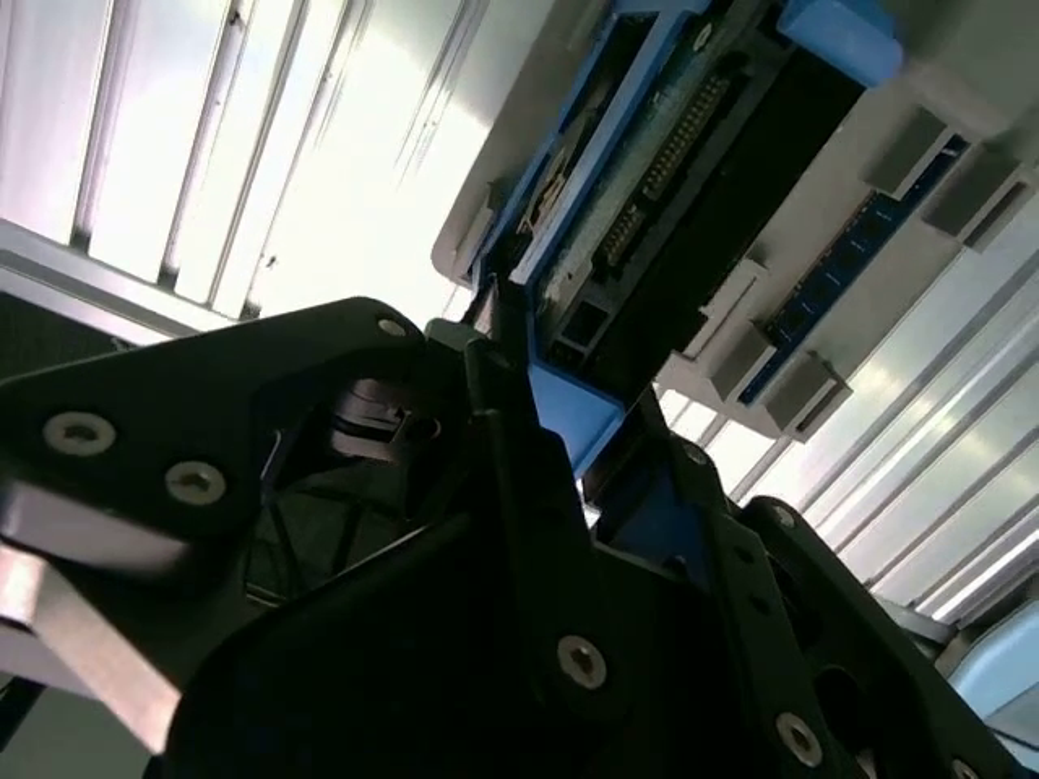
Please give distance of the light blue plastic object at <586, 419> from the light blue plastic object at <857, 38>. 7.4 cm
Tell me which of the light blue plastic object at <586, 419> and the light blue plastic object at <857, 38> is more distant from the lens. the light blue plastic object at <586, 419>
